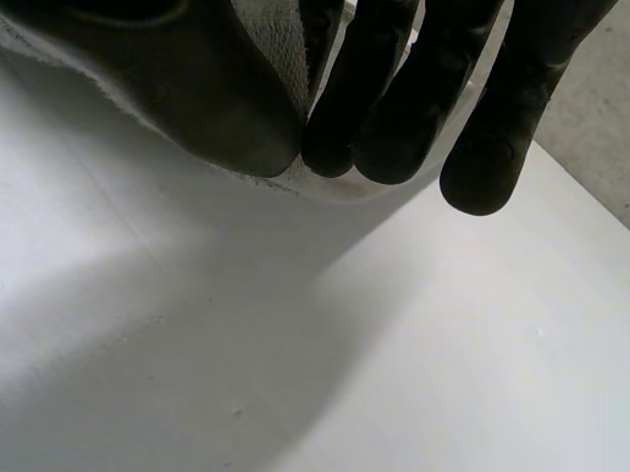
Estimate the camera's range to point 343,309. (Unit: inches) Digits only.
8.3
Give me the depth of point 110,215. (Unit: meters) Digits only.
0.178
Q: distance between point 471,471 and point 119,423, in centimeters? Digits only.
13.5
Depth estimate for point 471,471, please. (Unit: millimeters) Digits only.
191
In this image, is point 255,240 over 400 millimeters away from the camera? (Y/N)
N
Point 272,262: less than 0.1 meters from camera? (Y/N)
N
